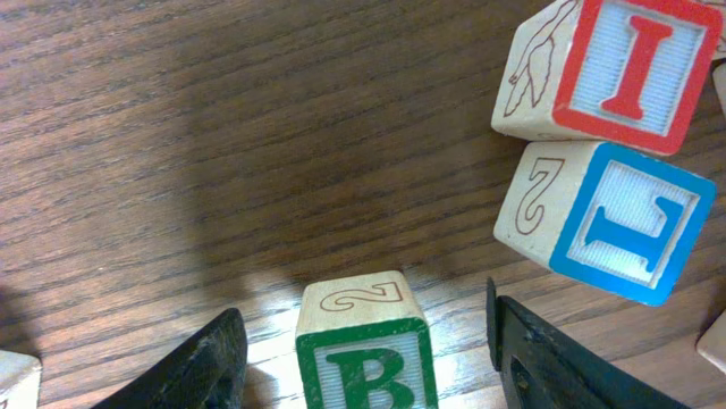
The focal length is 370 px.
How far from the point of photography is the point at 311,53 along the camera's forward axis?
4.01 inches

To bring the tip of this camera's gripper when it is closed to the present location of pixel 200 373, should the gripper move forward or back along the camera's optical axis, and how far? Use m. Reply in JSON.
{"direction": "back", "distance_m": 0.024}

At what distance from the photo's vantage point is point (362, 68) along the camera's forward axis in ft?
0.339

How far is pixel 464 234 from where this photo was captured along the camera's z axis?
0.112 meters

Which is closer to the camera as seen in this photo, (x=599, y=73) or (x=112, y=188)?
(x=599, y=73)

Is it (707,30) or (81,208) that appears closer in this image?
(707,30)

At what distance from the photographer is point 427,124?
4.19 inches

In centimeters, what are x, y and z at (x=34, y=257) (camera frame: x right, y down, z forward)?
(-9.4, 1.6, 10.5)

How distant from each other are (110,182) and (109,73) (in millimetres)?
30

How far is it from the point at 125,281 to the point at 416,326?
0.281ft

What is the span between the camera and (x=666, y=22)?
7.5 centimetres

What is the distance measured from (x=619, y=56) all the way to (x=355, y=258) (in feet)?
0.264

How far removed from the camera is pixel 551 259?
0.081 meters

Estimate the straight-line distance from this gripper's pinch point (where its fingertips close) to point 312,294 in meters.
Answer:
0.017

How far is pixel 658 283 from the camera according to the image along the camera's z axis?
0.082m

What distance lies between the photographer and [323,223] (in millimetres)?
109

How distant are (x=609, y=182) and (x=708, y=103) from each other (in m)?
0.064

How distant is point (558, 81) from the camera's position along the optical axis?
0.248 feet

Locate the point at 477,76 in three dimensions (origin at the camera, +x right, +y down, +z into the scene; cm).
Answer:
(3.4, -3.6, 10.5)

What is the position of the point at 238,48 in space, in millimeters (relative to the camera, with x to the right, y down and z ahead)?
(-33, -42, 101)

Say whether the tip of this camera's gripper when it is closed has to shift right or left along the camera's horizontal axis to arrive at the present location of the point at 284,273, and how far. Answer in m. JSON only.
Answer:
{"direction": "left", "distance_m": 0.022}

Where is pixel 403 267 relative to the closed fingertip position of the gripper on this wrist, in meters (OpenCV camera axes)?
(0.013, -0.015, 0.017)

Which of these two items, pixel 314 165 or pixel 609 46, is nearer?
pixel 609 46

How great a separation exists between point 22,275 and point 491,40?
0.151 m

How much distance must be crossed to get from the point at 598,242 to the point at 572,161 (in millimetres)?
19
